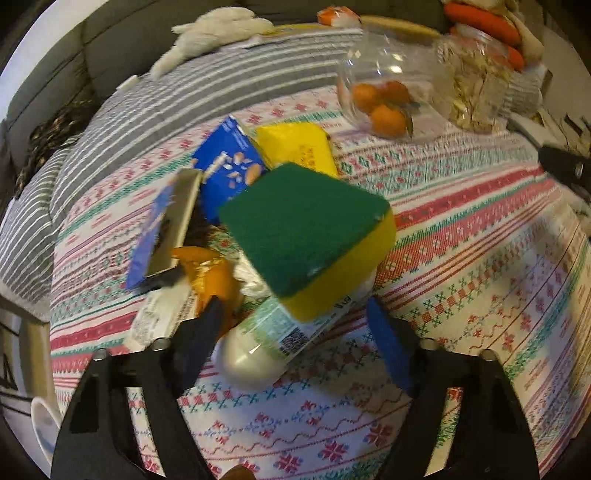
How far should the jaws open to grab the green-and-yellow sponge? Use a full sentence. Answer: Measured across, the green-and-yellow sponge comes to 0.057 meters.
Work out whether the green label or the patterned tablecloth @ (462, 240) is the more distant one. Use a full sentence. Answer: Of the green label and the patterned tablecloth, the camera is farther from the patterned tablecloth.
